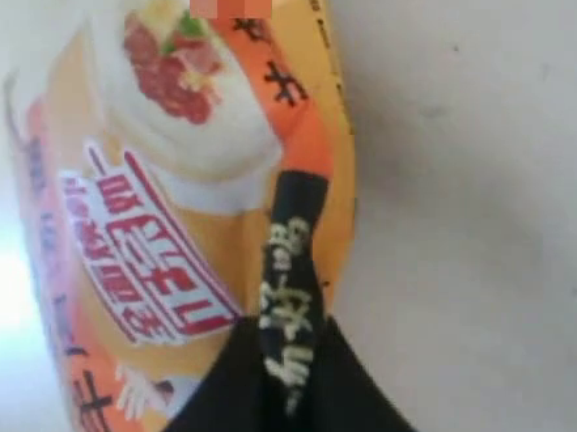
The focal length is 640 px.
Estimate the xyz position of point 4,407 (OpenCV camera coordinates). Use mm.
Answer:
(-144, 97, 335)

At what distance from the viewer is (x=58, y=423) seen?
11.53 inches

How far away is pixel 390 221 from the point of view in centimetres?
15.9

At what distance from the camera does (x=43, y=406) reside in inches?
11.92

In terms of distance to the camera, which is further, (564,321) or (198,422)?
(564,321)

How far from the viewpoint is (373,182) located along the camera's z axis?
162 millimetres

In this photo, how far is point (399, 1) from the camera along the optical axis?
0.152 metres

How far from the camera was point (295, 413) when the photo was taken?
0.095m

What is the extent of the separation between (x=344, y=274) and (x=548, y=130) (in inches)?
2.53

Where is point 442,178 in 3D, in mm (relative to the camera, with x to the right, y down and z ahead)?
(35, -9, 148)

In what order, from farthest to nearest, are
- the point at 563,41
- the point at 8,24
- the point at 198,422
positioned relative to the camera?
1. the point at 8,24
2. the point at 563,41
3. the point at 198,422

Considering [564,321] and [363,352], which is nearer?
[564,321]

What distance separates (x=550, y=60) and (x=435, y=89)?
2.7 centimetres

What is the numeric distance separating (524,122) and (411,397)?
0.234 ft

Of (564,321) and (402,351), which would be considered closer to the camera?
(564,321)

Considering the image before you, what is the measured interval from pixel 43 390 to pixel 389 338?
0.202 m

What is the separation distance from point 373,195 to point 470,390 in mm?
51

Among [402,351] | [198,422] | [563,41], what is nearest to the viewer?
[198,422]

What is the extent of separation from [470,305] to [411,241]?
2.0 cm

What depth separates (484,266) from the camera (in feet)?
0.469

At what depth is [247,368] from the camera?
0.096m

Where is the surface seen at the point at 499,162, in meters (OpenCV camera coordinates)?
(0.045, -0.011, 0.138)

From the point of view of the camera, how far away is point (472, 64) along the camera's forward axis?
140 millimetres
